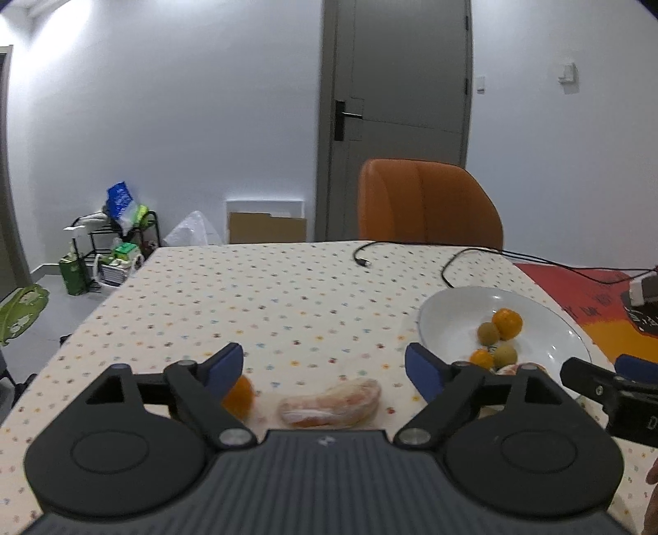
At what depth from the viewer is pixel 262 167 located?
63.26 inches

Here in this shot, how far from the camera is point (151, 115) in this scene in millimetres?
1411

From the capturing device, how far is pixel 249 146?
1.550 metres

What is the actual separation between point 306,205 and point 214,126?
0.703 meters

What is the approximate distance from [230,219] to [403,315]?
1.500 metres

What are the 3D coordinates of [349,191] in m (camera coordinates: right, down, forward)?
(0.130, -0.472, 1.687)

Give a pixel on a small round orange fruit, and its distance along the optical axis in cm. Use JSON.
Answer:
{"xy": [239, 396], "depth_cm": 21.3}

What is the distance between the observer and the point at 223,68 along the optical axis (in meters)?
1.339

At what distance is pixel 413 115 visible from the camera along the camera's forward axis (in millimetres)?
1502

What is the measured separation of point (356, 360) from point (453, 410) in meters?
0.231

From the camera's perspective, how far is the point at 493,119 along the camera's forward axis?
1.260 meters

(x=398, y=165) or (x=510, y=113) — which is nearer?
(x=398, y=165)

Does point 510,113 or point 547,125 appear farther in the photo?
point 510,113

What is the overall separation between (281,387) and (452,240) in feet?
2.173

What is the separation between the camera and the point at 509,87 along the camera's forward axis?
1.065 m

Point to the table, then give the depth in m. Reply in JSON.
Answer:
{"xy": [255, 296], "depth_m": 0.396}

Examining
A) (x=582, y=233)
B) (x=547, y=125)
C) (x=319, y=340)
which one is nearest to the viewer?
(x=319, y=340)

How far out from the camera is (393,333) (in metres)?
0.333

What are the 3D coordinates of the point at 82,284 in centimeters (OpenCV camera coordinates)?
(-167.6, 6.6, 161.9)
